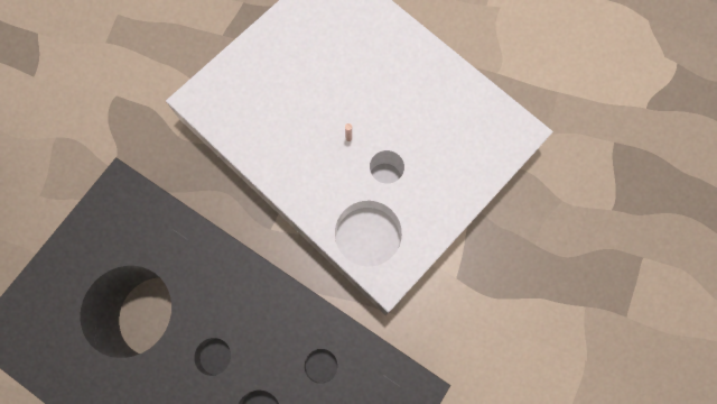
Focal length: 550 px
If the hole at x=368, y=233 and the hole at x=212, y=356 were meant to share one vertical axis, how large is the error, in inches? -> Roughly 4.1 inches
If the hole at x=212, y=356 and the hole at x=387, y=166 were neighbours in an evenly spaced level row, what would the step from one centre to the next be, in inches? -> Roughly 5.5 inches
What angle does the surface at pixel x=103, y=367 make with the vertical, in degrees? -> Roughly 90 degrees
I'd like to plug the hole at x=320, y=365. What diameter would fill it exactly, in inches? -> Roughly 0.7 inches
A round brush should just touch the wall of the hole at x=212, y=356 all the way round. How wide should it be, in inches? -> Roughly 0.7 inches
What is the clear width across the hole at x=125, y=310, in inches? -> Roughly 1.8 inches
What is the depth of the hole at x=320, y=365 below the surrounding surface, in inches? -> Roughly 0.3 inches
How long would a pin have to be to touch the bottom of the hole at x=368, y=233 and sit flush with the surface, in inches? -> Roughly 0.6 inches
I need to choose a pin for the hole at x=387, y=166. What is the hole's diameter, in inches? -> Roughly 0.8 inches
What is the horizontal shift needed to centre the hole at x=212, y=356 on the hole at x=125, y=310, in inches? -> Roughly 2.0 inches
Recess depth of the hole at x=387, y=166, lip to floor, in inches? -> Roughly 0.9 inches
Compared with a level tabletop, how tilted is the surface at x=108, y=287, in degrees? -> Roughly 90 degrees
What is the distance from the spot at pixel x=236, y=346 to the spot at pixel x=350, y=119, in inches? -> Roughly 5.7 inches
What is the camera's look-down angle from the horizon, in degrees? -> Roughly 75 degrees
